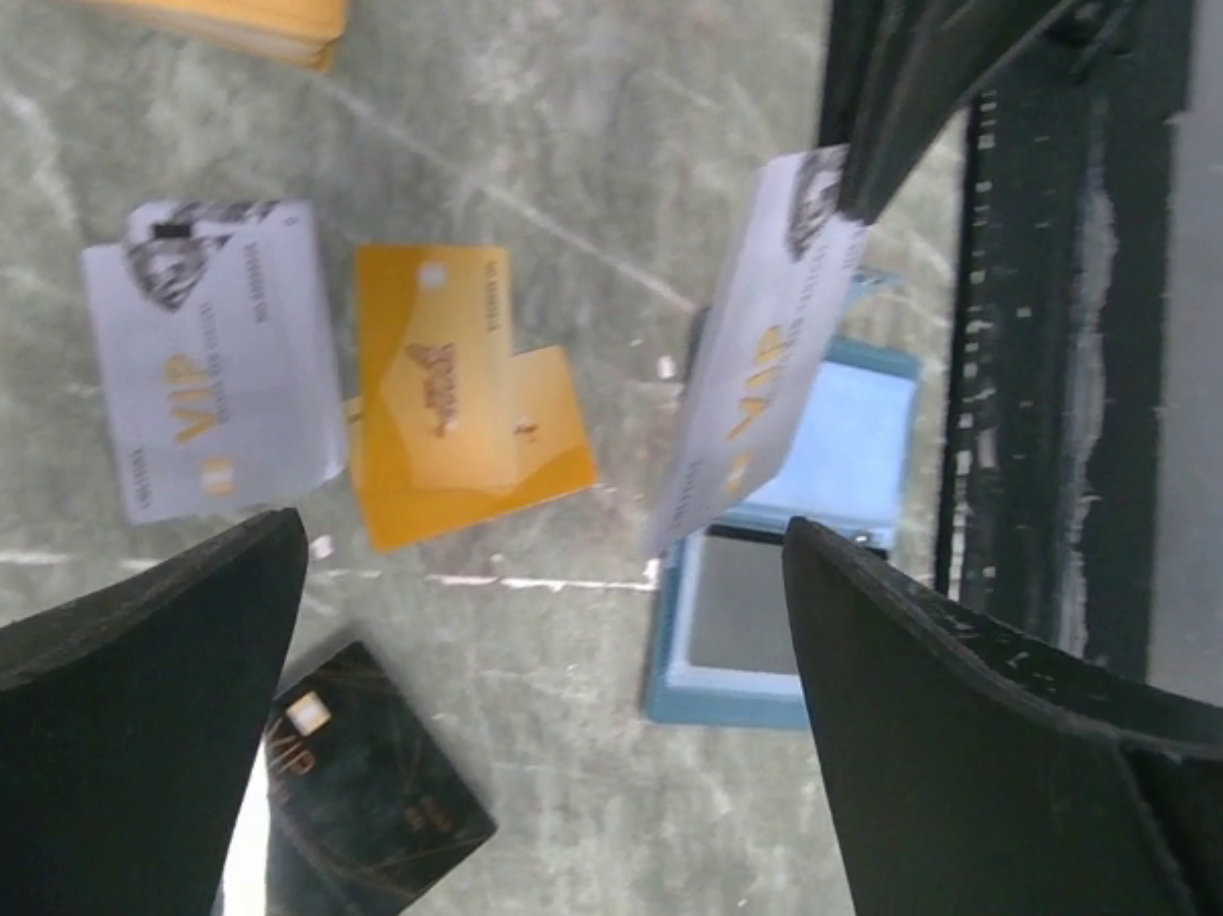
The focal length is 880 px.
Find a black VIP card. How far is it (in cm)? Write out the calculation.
Location: (384, 823)
Edges: (268, 856), (430, 737)
Apparent span = √((430 − 268)² + (856 − 737)²) = 201 px
Actual span ≈ 6.2 cm
Distance from the camera = focal length × actual span ÷ apparent span = 880 × 6.2 ÷ 201 = 27.1 cm
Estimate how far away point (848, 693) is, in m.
0.12
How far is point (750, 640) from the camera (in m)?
0.34
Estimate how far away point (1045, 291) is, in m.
0.40
